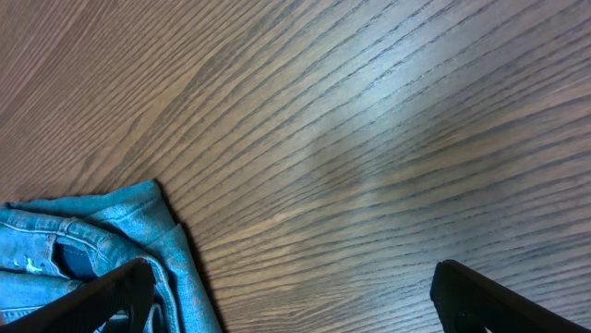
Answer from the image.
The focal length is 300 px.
Would you say the denim at (70, 237) is left or right of the gripper? Left
